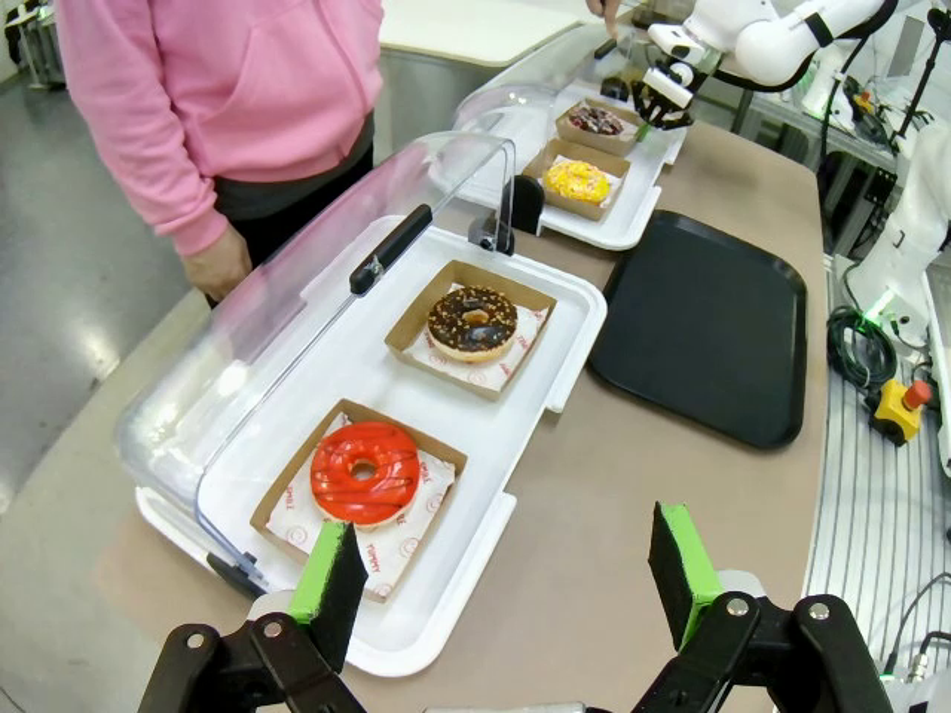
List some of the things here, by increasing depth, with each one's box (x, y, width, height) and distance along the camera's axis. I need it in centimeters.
clear plastic lid: [116, 132, 398, 447], 27.9 cm
white tray: [198, 217, 408, 459], 37.7 cm
red frosted donut: [311, 422, 108, 104], 44.0 cm
chocolate donut: [426, 287, 91, 75], 54.3 cm
brown cardboard box: [385, 260, 172, 140], 54.7 cm
black tray: [590, 211, 217, 238], 61.3 cm
yellow donut: [544, 160, 65, 44], 71.3 cm
brown cardboard box: [523, 138, 107, 83], 77.9 cm
brown cardboard box: [556, 98, 92, 59], 79.1 cm
clear plastic lid: [453, 25, 190, 180], 82.2 cm
chocolate donut: [568, 105, 55, 32], 82.6 cm
white tray: [459, 82, 229, 169], 85.2 cm

